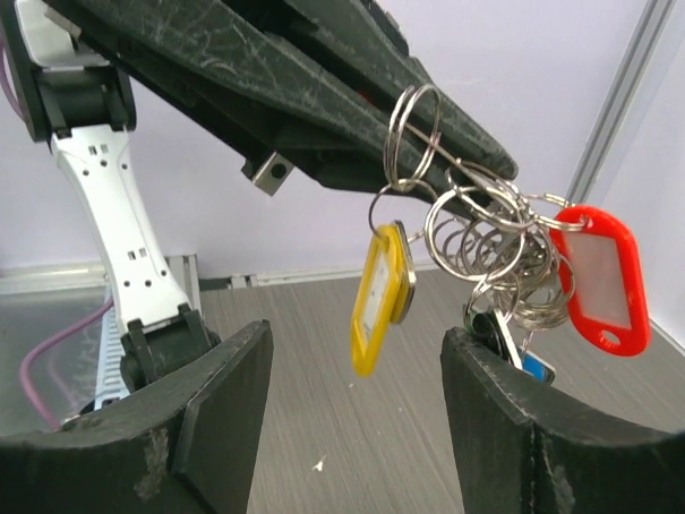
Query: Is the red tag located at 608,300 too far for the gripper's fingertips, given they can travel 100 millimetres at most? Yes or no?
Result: no
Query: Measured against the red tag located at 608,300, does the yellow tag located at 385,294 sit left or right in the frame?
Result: left
